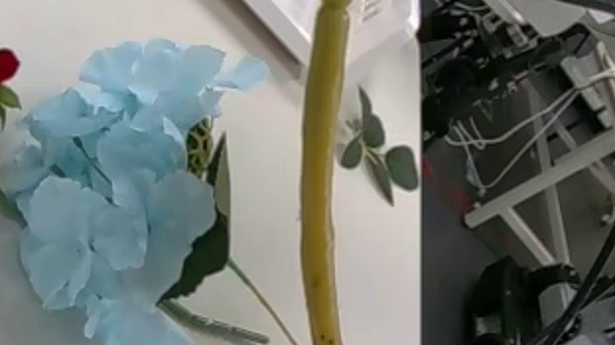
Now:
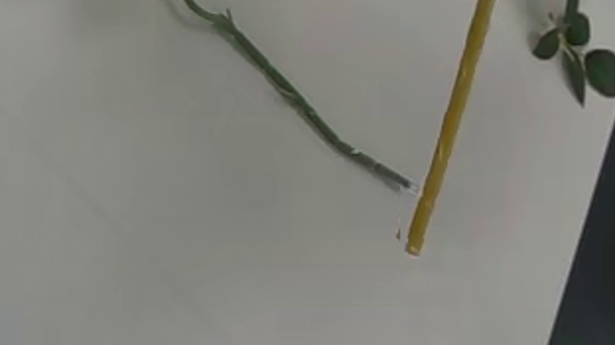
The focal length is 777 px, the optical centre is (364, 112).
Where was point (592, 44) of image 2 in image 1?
[388, 143]
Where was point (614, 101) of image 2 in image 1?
[415, 193]
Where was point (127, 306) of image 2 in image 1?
out of view
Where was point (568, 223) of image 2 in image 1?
[409, 330]
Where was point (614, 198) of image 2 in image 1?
hidden
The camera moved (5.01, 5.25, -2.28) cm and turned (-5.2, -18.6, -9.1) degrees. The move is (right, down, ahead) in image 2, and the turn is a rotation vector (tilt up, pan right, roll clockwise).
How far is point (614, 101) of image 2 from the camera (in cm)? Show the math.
Match in image 1: (415, 193)
Lens distortion: small
Without the rotation = (415, 193) rotated by (5.2, 18.6, 9.1) degrees = (672, 154)
Parallax in x = 672 − 614 = 58 px
Pixels from centre = 672 − 364 = 308 px
Depth = (focal length × move right − pixels from centre × move ahead) ÷ parallax = (777 × 5.01 − 308 × (-2.28)) ÷ 58 = (3892.77 − (-702.24)) ÷ 58 = 4595.01 ÷ 58 = 79.2 cm
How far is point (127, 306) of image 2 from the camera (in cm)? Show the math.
Match in image 1: out of view, so can't triangulate
Depth by eye ≈ 36.1 cm
